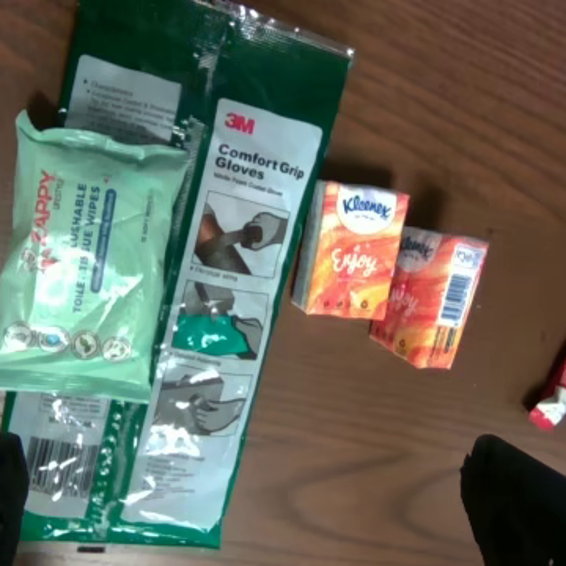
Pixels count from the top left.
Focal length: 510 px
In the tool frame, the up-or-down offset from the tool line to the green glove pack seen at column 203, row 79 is 0.052 m up.
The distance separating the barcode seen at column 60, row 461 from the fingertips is 0.212 m.
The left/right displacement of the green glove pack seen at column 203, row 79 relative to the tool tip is 0.019 m to the left.
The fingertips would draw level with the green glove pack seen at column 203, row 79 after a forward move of 0.202 m.
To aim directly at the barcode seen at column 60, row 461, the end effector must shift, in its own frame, down.
